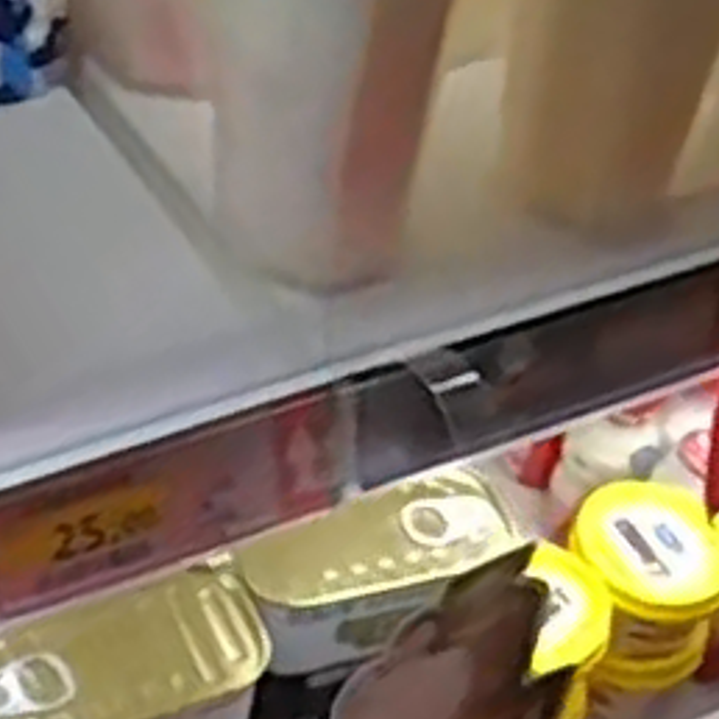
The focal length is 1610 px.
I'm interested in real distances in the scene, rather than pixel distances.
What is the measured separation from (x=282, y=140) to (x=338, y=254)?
37 millimetres

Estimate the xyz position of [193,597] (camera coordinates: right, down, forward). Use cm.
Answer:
(-5.4, 7.8, 52.6)

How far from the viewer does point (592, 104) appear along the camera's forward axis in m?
0.474

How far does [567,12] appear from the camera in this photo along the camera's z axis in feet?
1.484

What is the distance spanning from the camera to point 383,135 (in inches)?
16.77

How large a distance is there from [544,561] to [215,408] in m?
0.270

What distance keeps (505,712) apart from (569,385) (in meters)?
0.106

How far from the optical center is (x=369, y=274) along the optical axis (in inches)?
17.83

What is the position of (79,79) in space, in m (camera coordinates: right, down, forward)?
(-0.091, -0.091, 0.530)

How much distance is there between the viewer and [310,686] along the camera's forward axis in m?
0.564

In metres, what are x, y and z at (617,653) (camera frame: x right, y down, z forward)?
(0.111, 0.126, 0.687)

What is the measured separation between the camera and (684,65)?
0.482 m

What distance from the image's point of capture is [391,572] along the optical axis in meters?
0.548

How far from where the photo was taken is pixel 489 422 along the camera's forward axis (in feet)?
1.498

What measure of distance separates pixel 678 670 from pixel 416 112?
38.4 centimetres

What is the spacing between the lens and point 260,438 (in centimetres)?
42.3

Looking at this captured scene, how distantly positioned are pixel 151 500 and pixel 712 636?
15.62 inches

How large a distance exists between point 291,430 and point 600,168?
0.431ft
